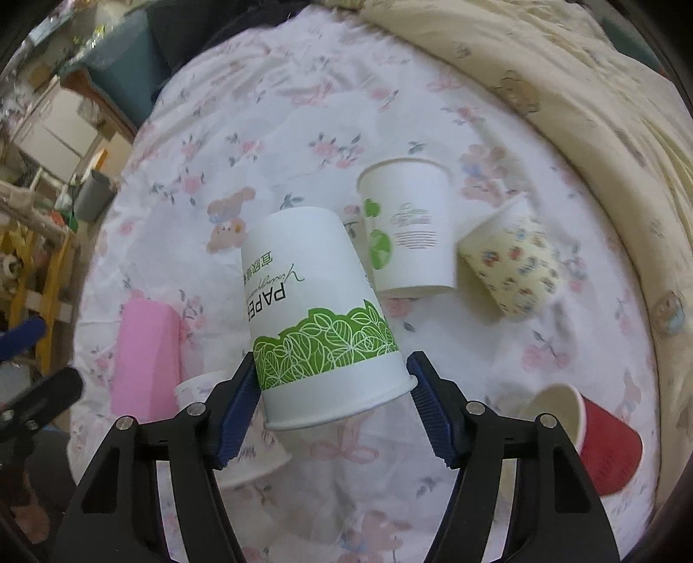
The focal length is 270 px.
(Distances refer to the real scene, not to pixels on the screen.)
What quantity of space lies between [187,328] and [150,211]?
151 millimetres

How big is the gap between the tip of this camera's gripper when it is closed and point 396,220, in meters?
0.086

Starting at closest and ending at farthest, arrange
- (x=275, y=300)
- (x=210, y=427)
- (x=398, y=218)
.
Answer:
(x=210, y=427) → (x=275, y=300) → (x=398, y=218)

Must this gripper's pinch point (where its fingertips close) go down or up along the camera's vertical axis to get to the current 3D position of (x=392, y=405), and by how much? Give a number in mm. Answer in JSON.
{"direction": "down", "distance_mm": 45}

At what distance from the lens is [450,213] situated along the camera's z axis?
0.507 ft

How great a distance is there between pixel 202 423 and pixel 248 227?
0.615ft

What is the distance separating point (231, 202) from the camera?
23.3cm

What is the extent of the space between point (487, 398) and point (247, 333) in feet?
0.627

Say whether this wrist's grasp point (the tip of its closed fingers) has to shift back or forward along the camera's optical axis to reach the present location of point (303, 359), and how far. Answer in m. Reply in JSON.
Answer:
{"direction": "back", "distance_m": 0.049}

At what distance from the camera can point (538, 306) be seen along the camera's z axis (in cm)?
13.3

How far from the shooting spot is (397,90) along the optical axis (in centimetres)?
24.6

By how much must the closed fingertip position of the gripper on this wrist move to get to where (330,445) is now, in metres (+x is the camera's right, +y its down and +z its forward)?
(-0.005, 0.078, 0.041)

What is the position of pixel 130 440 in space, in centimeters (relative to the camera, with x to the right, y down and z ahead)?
(-6.1, 4.5, 5.1)

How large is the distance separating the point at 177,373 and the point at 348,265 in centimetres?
17.3

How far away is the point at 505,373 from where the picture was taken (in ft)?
0.540

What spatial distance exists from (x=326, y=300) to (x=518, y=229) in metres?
0.128

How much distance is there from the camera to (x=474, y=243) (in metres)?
0.150

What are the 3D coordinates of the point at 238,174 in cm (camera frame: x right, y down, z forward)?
(-9.8, -11.5, 24.0)

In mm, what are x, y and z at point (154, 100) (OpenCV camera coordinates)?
(-327, -338, 305)

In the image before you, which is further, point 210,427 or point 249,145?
point 249,145

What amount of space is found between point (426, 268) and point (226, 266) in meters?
0.164

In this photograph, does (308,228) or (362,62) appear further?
(362,62)

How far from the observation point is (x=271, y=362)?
0.283 feet

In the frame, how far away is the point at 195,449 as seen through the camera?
55mm

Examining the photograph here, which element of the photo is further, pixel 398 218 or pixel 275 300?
pixel 398 218

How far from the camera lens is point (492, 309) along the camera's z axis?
0.178 meters

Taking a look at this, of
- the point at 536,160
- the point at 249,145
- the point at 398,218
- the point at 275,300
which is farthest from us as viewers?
the point at 249,145
